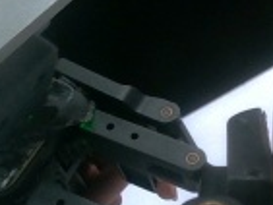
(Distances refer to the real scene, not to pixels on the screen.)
direct distance the spot at column 117, row 43–the spot at column 105, row 165 ... 1.069 m
depth gap the spot at column 117, row 43 vs the spot at column 88, row 144 ... 1.061 m
depth at the spot at column 269, row 171 ... 0.078 m
distance from camera to the spot at column 105, row 165 ... 0.177 m
the spot at column 245, row 198 distance from viewpoint ... 0.076 m
the spot at column 91, row 113 depth value ... 0.165 m
the spot at column 264, row 6 depth ... 1.395 m
